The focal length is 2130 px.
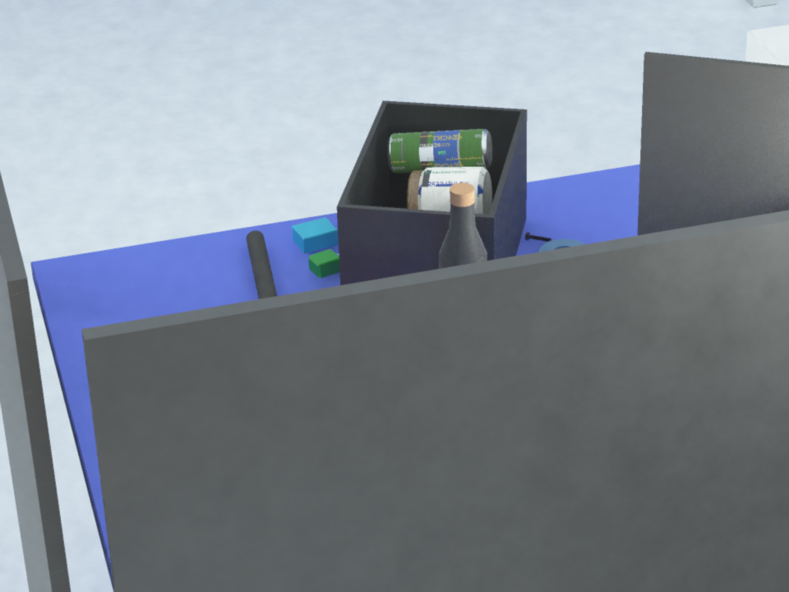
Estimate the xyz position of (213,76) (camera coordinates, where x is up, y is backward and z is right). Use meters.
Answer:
(0.529, -5.145, -0.437)

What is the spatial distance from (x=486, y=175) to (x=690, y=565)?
26.44 inches

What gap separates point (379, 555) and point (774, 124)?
68.9 cm

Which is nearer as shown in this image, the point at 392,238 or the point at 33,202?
the point at 392,238

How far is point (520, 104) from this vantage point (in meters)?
4.975

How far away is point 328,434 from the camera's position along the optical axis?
7.011 feet

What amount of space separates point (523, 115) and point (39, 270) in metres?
0.690

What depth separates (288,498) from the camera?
2.164 m

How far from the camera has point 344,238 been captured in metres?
2.704

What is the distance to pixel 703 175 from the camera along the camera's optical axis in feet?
8.249

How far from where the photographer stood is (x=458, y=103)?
4.988 m

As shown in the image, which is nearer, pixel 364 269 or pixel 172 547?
pixel 172 547

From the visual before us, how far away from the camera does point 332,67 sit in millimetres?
5169

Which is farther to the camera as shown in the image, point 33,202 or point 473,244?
point 33,202

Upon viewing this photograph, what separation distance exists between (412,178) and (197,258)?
0.329 meters

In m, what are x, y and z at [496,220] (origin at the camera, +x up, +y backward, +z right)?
(0.094, -2.667, 0.127)

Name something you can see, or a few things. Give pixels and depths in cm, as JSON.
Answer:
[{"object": "can", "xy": [439, 150], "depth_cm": 282.2}, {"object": "block", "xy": [315, 235], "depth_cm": 291.2}]

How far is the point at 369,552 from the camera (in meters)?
2.229
